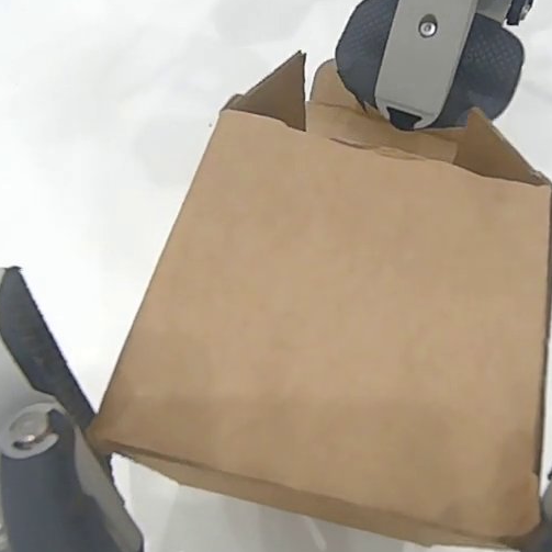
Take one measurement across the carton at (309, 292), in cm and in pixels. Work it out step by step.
Actual size ~ 7.9 cm
Endpoints: (166, 242), (544, 375)
Size in the image = sqrt((544 - 166)**2 + (375 - 242)**2) = 401 px
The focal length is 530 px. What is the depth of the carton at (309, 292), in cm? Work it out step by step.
Distance = focal length * actual size / size in the image = 530 * 7.9 / 401 = 10.4 cm
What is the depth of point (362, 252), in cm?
10.7
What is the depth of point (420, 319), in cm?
10.2
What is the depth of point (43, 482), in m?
0.074
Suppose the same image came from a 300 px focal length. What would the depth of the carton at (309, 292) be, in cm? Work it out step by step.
Distance = focal length * actual size / size in the image = 300 * 7.9 / 401 = 5.9 cm
